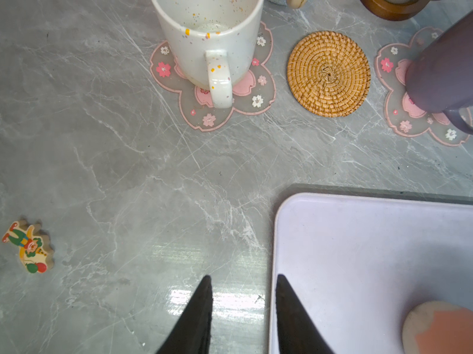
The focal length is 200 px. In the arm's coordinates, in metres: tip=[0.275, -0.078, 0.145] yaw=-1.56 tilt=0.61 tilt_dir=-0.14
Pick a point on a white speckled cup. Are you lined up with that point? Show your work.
White speckled cup: at (210, 39)
Where the gripper would land if lowered straight down: (234, 238)
Error right in the picture ≈ -0.021 m
Error up in the picture ≈ 0.151 m
Picture right, in the arm's axes = (cos(yaw), sin(yaw)) = (cos(-1.56), sin(-1.56)) = (0.011, -1.000)
Picture up, in the arm's axes = (-sin(yaw), cos(yaw)) = (1.000, 0.011)
Move = error right × picture right + error up × picture up = -0.021 × (0.011, -1.000) + 0.151 × (1.000, 0.011) = (0.151, 0.023) m
Target = tip + move = (0.275, -0.078) + (0.151, 0.023) = (0.426, -0.055) m
Length of the move = √(0.151² + 0.023²) = 0.153 m
Lined up (within 0.02 m)? 0.153 ≥ 0.02, so no
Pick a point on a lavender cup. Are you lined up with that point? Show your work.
Lavender cup: at (459, 70)
Where the gripper would land if lowered straight down: (234, 238)
Error right in the picture ≈ 0.228 m
Error up in the picture ≈ 0.162 m
Picture right, in the arm's axes = (cos(yaw), sin(yaw)) = (cos(-1.56), sin(-1.56)) = (0.011, -1.000)
Picture up, in the arm's axes = (-sin(yaw), cos(yaw)) = (1.000, 0.011)
Move = error right × picture right + error up × picture up = 0.228 × (0.011, -1.000) + 0.162 × (1.000, 0.011) = (0.165, -0.226) m
Target = tip + move = (0.275, -0.078) + (0.165, -0.226) = (0.440, -0.304) m
Length of the move = √(0.165² + (-0.226)²) = 0.280 m
Lined up (within 0.02 m)? 0.280 ≥ 0.02, so no
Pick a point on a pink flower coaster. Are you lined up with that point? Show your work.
Pink flower coaster: at (213, 119)
Where the gripper would land if lowered straight down: (234, 238)
Error right in the picture ≈ -0.024 m
Error up in the picture ≈ 0.129 m
Picture right, in the arm's axes = (cos(yaw), sin(yaw)) = (cos(-1.56), sin(-1.56)) = (0.011, -1.000)
Picture up, in the arm's axes = (-sin(yaw), cos(yaw)) = (1.000, 0.011)
Move = error right × picture right + error up × picture up = -0.024 × (0.011, -1.000) + 0.129 × (1.000, 0.011) = (0.129, 0.025) m
Target = tip + move = (0.275, -0.078) + (0.129, 0.025) = (0.404, -0.053) m
Length of the move = √(0.129² + 0.025²) = 0.131 m
Lined up (within 0.02 m)? 0.131 ≥ 0.02, so no
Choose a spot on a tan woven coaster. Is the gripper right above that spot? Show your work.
Tan woven coaster: at (328, 74)
Where the gripper would land if lowered straight down: (234, 238)
Error right in the picture ≈ 0.119 m
Error up in the picture ≈ 0.189 m
Picture right, in the arm's axes = (cos(yaw), sin(yaw)) = (cos(-1.56), sin(-1.56)) = (0.011, -1.000)
Picture up, in the arm's axes = (-sin(yaw), cos(yaw)) = (1.000, 0.011)
Move = error right × picture right + error up × picture up = 0.119 × (0.011, -1.000) + 0.189 × (1.000, 0.011) = (0.190, -0.117) m
Target = tip + move = (0.275, -0.078) + (0.190, -0.117) = (0.465, -0.195) m
Length of the move = √(0.190² + (-0.117)²) = 0.223 m
Lined up (within 0.02 m)? 0.223 ≥ 0.02, so no
